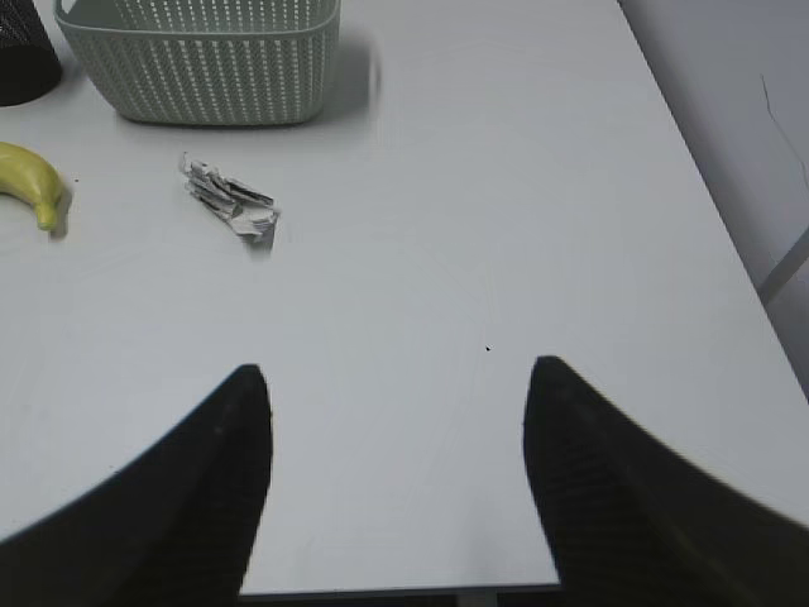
Prompt: How far forward is the waste paper at pixel (229, 201), measured from the fingertips along where the gripper points? A rough figure will do.
Response: ~0.32 metres

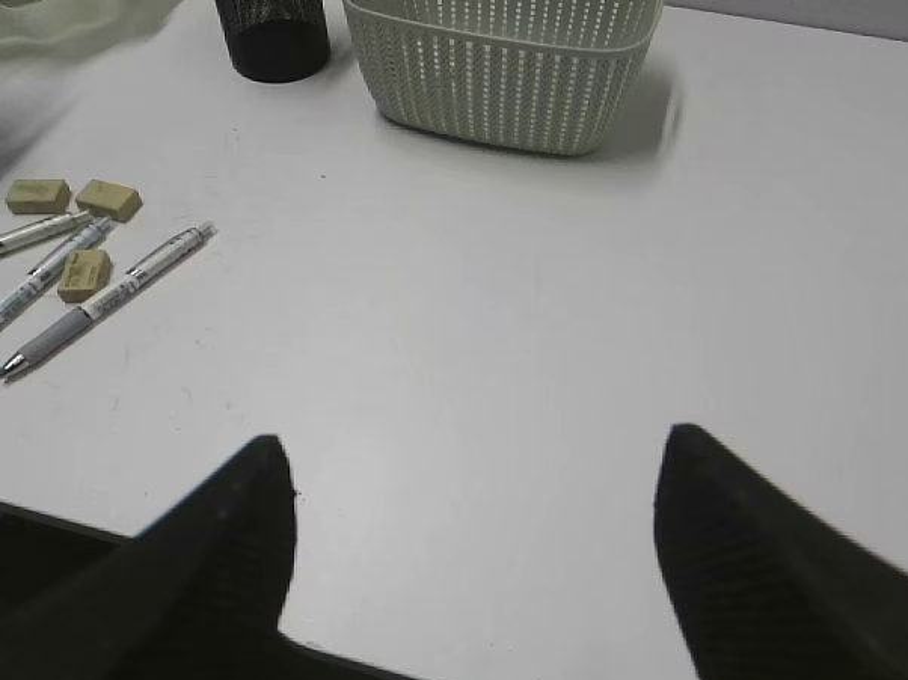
Prompt: How far forward is the basket at pixel (498, 70), measured from the fingertips along where the gripper points? A rough figure will do.
Response: ~0.39 metres

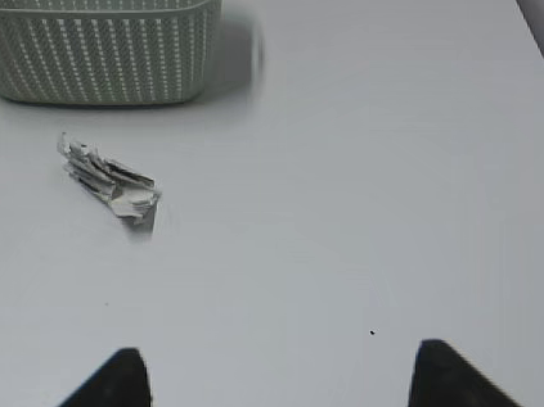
Prompt: How far forward is the waste paper at pixel (109, 185), measured from the fingertips along where the gripper points? A rough figure will do.
Response: ~0.32 metres

